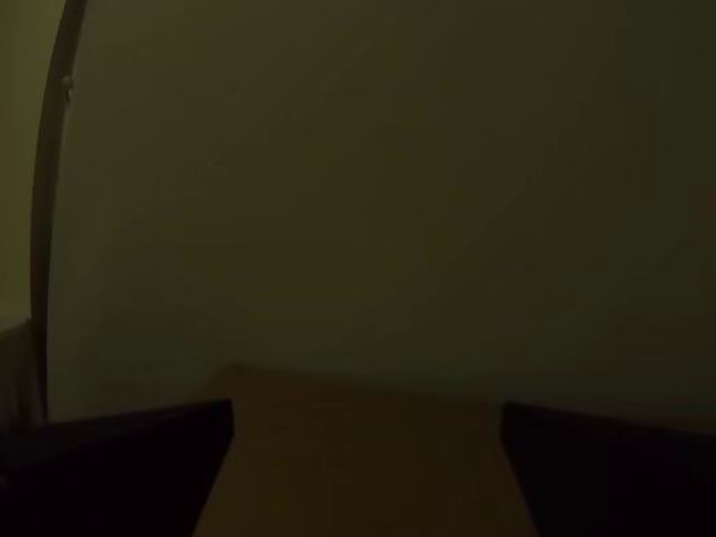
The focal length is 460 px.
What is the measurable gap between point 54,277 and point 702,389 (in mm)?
1066

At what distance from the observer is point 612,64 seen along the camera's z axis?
0.520 metres

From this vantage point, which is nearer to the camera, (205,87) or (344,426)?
(344,426)

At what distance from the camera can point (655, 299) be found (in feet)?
1.759

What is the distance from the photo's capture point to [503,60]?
540 millimetres

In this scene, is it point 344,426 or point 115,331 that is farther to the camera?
point 115,331

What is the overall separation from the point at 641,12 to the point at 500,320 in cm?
51.6

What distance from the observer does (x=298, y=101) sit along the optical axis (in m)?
0.579

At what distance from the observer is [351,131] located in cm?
57.4

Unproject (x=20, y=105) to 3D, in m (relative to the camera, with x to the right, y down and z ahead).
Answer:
(-0.644, -0.324, 0.658)

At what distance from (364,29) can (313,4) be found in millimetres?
87

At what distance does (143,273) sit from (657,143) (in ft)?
2.501

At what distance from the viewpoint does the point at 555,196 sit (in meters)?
0.548

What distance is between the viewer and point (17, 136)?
66.4cm

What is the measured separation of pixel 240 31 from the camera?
1.910ft

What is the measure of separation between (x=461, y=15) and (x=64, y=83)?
660 millimetres

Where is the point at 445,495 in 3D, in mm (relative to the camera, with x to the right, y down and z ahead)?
(72, 188, 343)

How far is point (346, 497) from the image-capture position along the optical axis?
0.331m

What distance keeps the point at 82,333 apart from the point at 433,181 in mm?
603

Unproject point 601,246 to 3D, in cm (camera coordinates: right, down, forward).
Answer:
(32.0, -3.2, 54.4)
